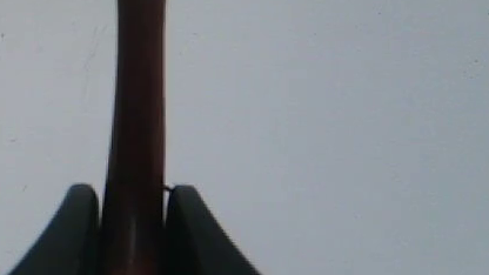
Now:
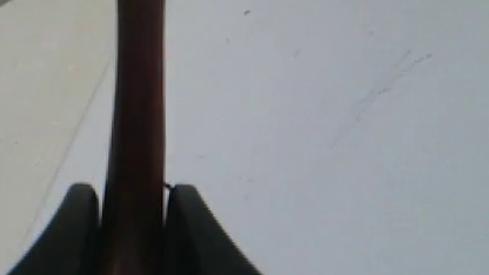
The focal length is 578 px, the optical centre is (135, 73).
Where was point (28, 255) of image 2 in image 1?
on the gripper
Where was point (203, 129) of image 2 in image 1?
[7, 122]
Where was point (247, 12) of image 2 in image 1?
[2, 36]
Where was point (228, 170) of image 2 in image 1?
[33, 143]
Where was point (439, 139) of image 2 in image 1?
hidden
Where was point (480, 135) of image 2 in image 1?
hidden
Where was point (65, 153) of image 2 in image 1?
out of view
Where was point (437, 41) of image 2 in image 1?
[106, 19]
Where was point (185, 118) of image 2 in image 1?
out of view
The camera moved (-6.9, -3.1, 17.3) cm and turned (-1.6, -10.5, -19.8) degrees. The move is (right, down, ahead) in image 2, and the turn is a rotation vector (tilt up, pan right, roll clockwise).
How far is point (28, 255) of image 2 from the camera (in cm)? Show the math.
Match in image 1: it moves with the camera, so can't triangulate
Depth by eye ≈ 8.8 cm
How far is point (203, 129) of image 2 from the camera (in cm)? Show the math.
Match in image 1: (7, 122)
Lens distortion: small
With the camera's turn undone = (7, 122) rotated by (1.6, 10.5, 19.8) degrees = (107, 78)
Disparity in x = 107 - 203 = -96 px
Pixels from centre = 107 - 135 = -28 px
Depth = (focal length * move right - pixels from centre * move ahead) / disparity = (578 * (-6.9) - (-28) * 17.3) / (-96) = (-3988.2 - (-484.4)) / (-96) = -3503.8 / (-96) = 36.5 cm
